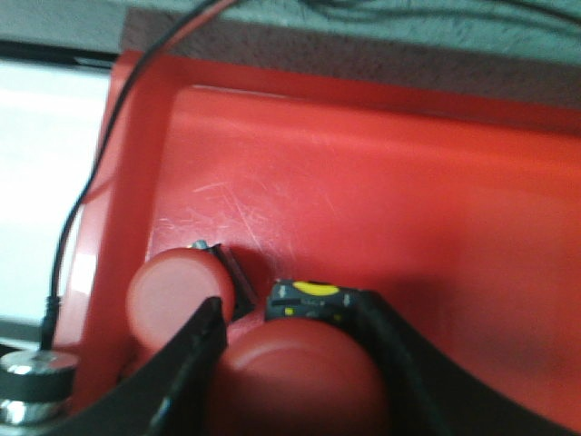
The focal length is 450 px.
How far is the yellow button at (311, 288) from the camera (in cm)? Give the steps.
Physical span: about 1.1 cm
Endpoints: (295, 286), (338, 292)
Span in pixels = sqrt((338 - 295)^2 + (292 - 286)^2) = 43 px
Distance = focal length * physical span / span in pixels = 450 * 1.1 / 43 = 11.5 cm
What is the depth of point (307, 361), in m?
0.090
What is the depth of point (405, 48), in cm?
16.1
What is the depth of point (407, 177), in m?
0.239
